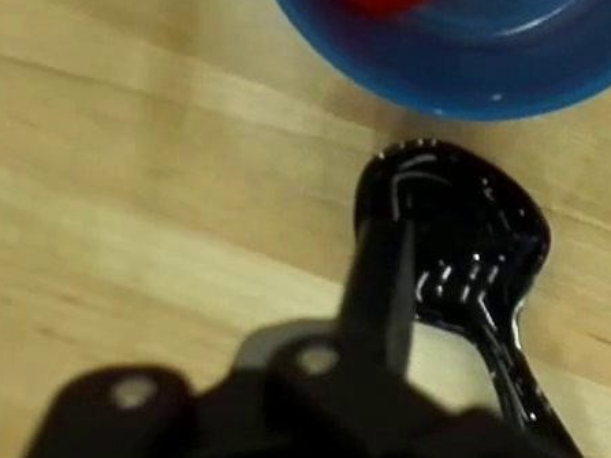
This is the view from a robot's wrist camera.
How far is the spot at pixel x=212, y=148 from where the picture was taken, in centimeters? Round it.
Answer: Looks like 33 centimeters.
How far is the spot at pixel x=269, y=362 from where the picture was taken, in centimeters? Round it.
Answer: Looks like 12 centimeters.
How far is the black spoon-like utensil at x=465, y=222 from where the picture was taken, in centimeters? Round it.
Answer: Looks like 30 centimeters.
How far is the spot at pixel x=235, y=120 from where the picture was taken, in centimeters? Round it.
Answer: Looks like 33 centimeters.
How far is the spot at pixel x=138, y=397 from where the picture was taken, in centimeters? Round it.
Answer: Looks like 11 centimeters.
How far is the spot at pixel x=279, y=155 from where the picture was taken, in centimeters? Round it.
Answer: Looks like 33 centimeters.
